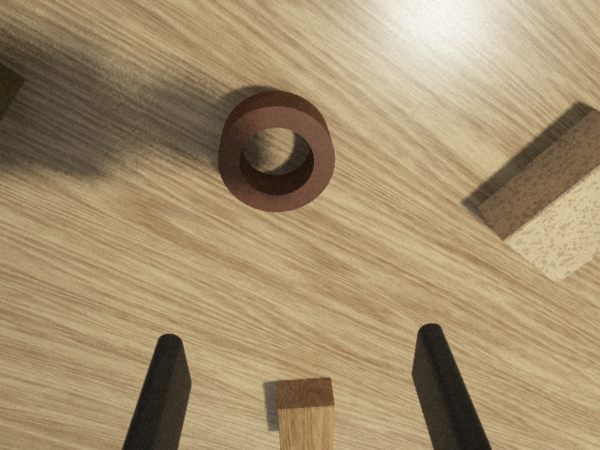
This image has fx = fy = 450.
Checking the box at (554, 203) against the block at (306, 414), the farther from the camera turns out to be the block.
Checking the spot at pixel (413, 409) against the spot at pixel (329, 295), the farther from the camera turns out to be the spot at pixel (413, 409).
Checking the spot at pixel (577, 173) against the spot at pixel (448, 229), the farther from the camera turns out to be the spot at pixel (448, 229).
